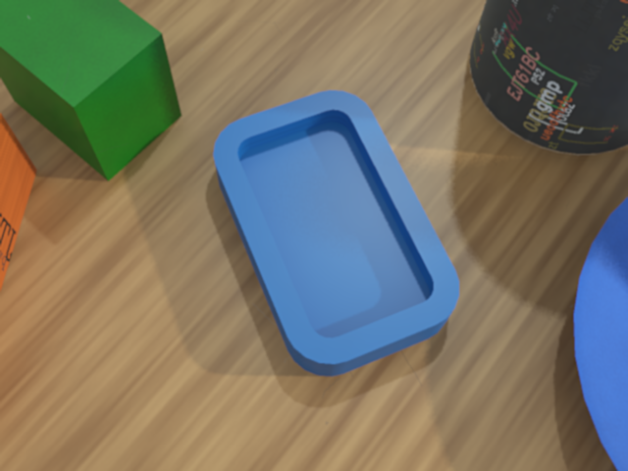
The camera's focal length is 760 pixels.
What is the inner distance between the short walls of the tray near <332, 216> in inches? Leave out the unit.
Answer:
2.9
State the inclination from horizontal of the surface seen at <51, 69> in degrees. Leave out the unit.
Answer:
0
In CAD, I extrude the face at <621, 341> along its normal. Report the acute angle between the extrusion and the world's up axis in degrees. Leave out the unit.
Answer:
32
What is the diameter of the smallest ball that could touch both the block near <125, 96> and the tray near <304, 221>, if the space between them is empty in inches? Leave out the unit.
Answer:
0.9
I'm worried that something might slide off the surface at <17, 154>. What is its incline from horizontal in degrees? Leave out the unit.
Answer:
90
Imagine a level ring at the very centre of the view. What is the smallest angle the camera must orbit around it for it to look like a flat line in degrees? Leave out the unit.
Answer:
66
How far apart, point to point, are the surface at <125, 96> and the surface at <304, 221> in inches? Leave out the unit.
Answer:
2.8
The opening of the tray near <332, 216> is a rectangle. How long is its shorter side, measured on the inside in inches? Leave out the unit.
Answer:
1.6
